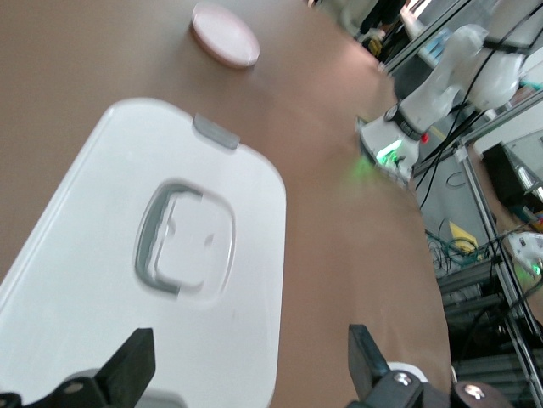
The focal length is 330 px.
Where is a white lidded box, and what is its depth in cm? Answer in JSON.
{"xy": [238, 281], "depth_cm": 34.8}
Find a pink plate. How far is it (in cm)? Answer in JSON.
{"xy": [225, 35], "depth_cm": 82.8}
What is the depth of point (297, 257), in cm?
62.6
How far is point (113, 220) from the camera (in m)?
0.30
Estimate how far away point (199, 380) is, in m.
0.28
